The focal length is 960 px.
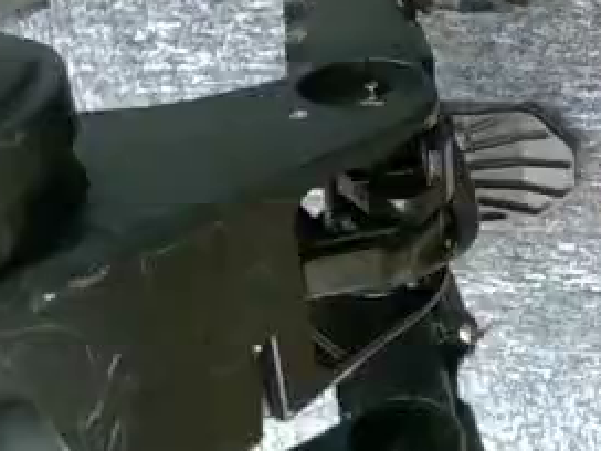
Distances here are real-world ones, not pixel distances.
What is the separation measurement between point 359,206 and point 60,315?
4.76 inches

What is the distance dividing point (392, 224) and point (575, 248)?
23.71 inches

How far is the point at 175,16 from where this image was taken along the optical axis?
94.7cm

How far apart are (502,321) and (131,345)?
74.7cm

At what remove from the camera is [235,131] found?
35.0 cm

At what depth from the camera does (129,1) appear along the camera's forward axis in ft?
3.145

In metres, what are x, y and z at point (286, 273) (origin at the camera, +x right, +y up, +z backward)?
(-0.003, -0.015, -0.328)

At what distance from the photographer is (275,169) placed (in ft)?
1.058

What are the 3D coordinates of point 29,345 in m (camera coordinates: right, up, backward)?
(-0.068, -0.031, -0.275)

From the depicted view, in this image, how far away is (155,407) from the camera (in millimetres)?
307

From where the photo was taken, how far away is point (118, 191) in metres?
0.310

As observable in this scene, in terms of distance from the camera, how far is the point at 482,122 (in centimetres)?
86.5

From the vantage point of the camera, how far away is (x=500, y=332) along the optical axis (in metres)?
1.001

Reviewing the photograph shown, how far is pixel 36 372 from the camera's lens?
0.278 m

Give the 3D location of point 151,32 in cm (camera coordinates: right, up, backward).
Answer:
(-13.8, 18.8, -96.5)
